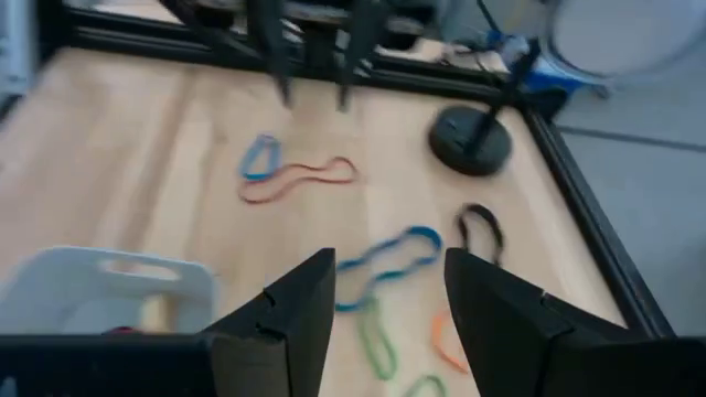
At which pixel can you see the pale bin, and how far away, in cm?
(105, 283), 29.5 cm

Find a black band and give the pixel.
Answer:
[479, 229]

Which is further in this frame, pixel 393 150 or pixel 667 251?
pixel 667 251

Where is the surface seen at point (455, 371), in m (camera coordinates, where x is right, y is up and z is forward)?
(0.096, -0.164, 0.342)

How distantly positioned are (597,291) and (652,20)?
0.300m

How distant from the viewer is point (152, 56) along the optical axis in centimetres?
52.6

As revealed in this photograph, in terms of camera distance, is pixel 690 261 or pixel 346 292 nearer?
pixel 346 292

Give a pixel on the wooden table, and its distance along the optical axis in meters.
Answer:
[131,143], 0.427 meters

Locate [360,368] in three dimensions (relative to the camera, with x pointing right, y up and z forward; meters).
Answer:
(0.005, -0.154, 0.326)

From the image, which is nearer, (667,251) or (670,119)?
(667,251)

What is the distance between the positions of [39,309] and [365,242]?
0.946ft

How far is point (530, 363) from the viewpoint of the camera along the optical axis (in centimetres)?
6.4

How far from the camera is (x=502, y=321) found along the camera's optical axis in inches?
2.89

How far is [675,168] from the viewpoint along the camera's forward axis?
199.7 centimetres

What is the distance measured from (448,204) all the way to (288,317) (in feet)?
1.389

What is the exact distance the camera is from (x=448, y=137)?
0.506m

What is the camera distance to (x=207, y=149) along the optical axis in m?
0.443

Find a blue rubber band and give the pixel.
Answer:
[388, 256]

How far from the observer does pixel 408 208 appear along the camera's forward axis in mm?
450

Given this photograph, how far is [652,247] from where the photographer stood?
5.230ft

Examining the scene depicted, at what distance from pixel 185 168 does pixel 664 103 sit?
313.6 cm
